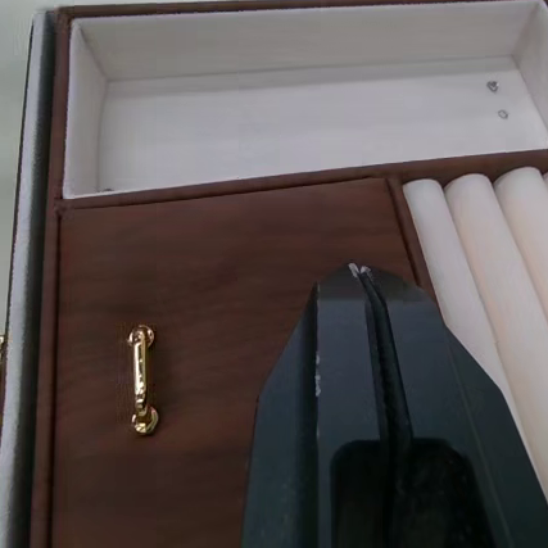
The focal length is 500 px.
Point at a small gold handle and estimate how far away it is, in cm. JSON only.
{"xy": [140, 380], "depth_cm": 9.5}
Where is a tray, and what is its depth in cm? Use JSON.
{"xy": [230, 303], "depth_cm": 10.5}
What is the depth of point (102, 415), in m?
0.094
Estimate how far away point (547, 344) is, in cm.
11.6
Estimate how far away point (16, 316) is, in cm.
9.9
